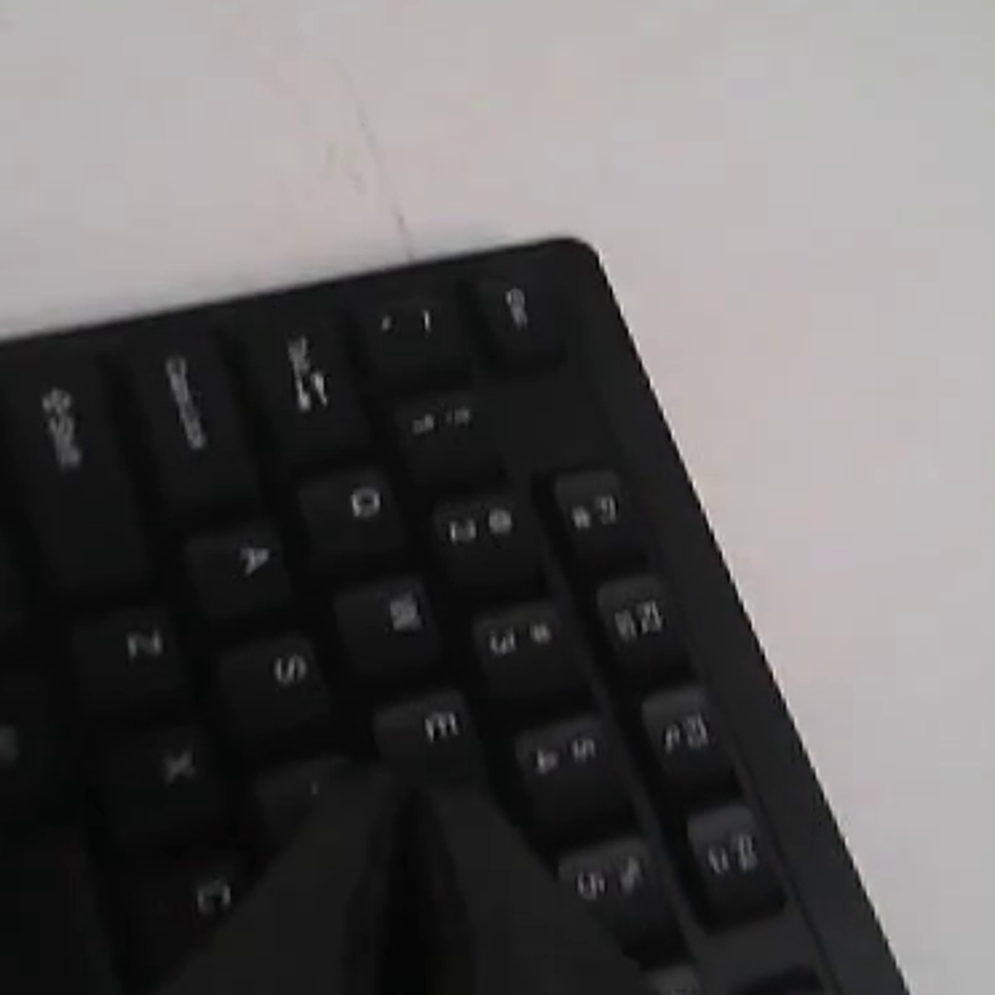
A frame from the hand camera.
move needed by the fingertips to reach the keyboard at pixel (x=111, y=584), gripper frame
(a) left: 3.9 cm, up: 0.5 cm, forward: 7.4 cm (b) right: 3.9 cm, up: 0.5 cm, forward: 7.4 cm
-> a
